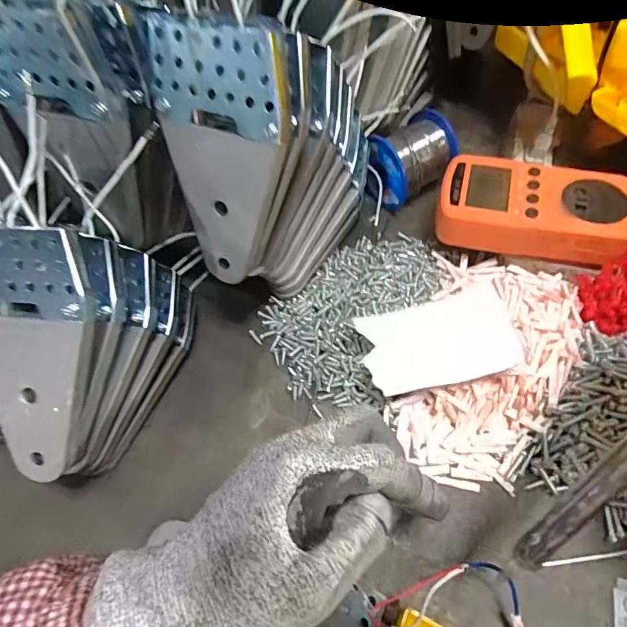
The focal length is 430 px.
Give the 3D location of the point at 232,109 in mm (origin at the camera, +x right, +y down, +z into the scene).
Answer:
(-38, -95, 199)

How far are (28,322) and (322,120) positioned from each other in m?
0.187

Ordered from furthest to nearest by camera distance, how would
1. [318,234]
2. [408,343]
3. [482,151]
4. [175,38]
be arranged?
[482,151] → [318,234] → [408,343] → [175,38]

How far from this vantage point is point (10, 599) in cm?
17.6

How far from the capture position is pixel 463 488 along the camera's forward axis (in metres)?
0.267

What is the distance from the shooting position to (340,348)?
1.032 ft

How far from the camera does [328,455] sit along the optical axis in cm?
18.8

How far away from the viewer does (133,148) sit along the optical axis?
0.219 m

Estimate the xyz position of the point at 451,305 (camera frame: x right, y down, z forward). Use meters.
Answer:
(0.098, -0.006, 0.302)

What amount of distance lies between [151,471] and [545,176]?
13.54 inches

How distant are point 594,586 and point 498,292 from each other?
0.182 m

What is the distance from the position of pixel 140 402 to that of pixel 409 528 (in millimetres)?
189

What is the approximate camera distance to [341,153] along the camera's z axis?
28.6 cm

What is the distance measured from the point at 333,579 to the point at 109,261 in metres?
0.188

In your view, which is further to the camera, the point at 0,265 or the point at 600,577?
the point at 600,577

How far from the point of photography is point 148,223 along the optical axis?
0.271 metres

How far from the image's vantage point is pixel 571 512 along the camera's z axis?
172 mm

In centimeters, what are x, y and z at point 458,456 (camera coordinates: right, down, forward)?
(9.4, 9.2, 27.5)

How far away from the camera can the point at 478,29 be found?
1.229 ft

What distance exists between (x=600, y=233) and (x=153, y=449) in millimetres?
335

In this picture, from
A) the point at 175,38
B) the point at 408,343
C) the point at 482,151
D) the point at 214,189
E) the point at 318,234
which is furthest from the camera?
the point at 482,151

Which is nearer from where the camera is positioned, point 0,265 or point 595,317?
point 0,265

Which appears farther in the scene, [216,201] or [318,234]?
[318,234]
